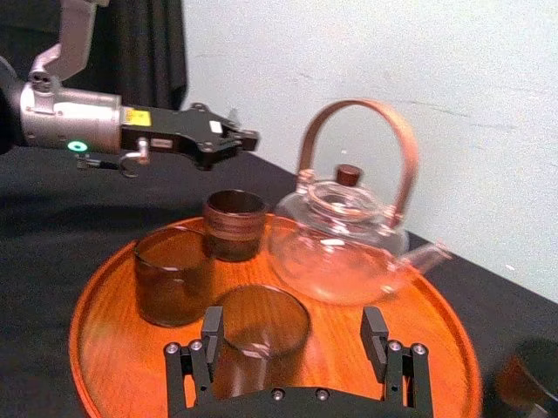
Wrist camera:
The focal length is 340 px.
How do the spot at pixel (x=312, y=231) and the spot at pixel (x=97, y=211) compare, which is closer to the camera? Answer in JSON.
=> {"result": "spot at pixel (x=312, y=231)"}
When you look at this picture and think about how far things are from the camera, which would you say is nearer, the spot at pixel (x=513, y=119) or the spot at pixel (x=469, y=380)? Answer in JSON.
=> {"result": "spot at pixel (x=469, y=380)"}
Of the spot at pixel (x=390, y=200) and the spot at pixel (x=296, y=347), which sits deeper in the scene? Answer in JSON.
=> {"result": "spot at pixel (x=390, y=200)"}
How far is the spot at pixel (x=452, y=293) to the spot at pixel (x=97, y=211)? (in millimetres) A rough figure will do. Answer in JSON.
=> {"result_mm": 465}
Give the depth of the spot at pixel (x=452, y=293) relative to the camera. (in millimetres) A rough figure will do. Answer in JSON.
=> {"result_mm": 390}
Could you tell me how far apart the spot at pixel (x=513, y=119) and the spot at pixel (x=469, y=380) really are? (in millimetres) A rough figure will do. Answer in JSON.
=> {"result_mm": 314}
